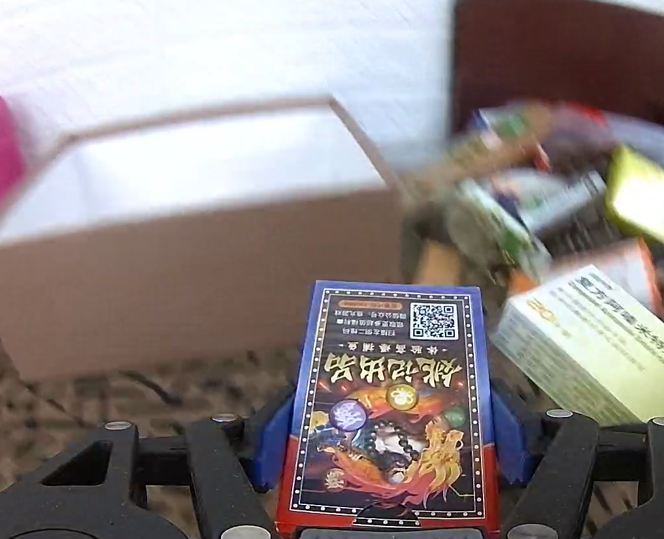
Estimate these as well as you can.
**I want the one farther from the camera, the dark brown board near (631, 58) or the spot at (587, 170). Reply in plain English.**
The more distant is the dark brown board near (631, 58).

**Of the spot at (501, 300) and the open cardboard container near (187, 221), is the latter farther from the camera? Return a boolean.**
False

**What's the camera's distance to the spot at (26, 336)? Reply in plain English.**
I'd say 29.6cm.

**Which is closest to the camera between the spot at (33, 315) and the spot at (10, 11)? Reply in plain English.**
The spot at (33, 315), it seems.

